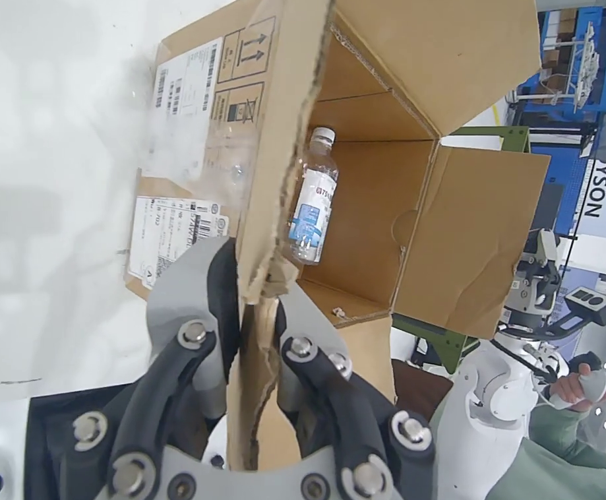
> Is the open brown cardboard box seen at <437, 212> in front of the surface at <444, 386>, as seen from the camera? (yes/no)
yes
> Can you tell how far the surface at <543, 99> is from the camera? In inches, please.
roughly 168.9 inches
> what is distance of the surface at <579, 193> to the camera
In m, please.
roughly 4.294 metres
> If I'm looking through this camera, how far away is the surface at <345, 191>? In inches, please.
roughly 19.5 inches
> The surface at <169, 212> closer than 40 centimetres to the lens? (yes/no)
yes
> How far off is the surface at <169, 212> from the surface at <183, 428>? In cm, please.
roughly 19.7 centimetres
